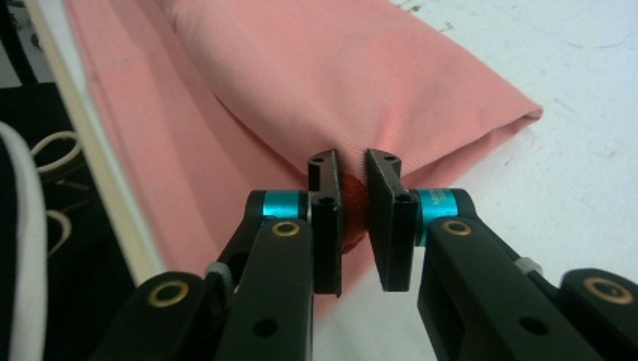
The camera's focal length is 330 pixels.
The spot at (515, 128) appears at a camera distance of 18.5 centimetres.
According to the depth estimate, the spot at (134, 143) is 17.2 centimetres from the camera.
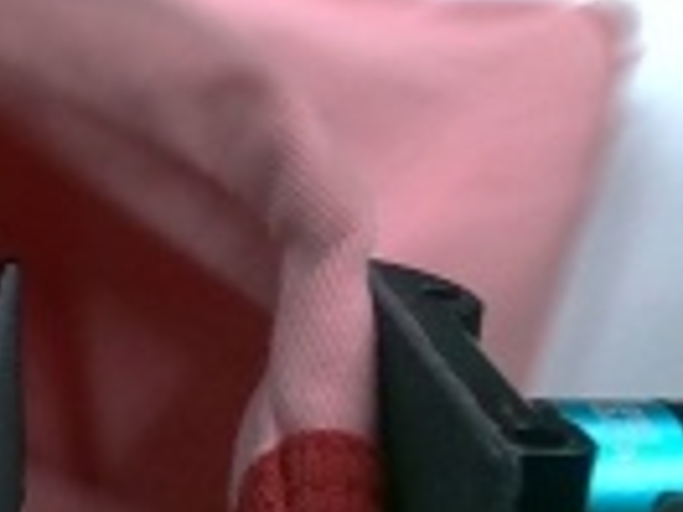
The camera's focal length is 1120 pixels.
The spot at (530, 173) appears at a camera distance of 27.7 centimetres.
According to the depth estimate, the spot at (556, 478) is 8.0 centimetres from the camera.
